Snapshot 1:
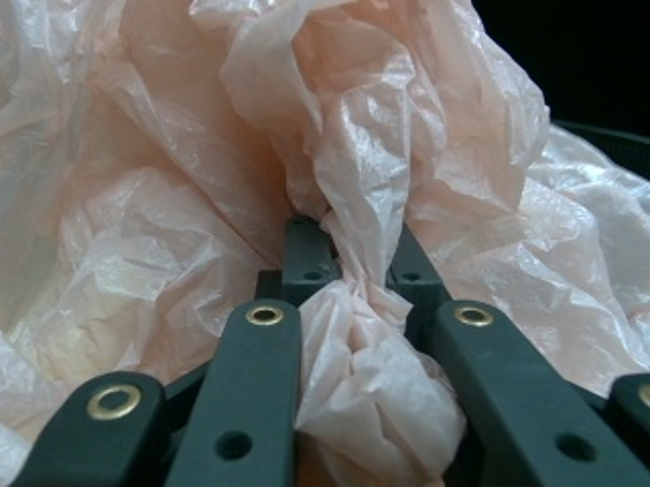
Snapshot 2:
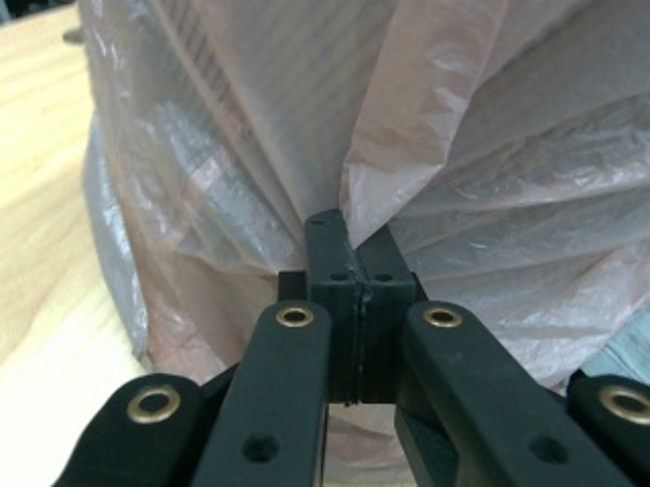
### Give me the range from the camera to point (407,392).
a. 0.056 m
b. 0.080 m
b. 0.080 m

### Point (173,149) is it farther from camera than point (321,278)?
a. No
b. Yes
b. Yes

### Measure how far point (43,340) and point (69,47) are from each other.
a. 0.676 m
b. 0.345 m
b. 0.345 m

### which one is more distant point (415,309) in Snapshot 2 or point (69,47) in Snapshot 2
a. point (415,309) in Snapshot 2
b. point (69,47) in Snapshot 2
b. point (69,47) in Snapshot 2

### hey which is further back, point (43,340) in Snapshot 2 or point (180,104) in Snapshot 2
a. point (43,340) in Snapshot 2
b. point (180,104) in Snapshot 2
a. point (43,340) in Snapshot 2

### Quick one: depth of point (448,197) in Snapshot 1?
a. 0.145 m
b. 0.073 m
a. 0.145 m

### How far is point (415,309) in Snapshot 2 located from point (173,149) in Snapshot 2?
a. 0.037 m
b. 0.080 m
b. 0.080 m

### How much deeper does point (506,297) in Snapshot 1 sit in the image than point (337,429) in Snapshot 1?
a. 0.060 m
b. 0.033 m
a. 0.060 m

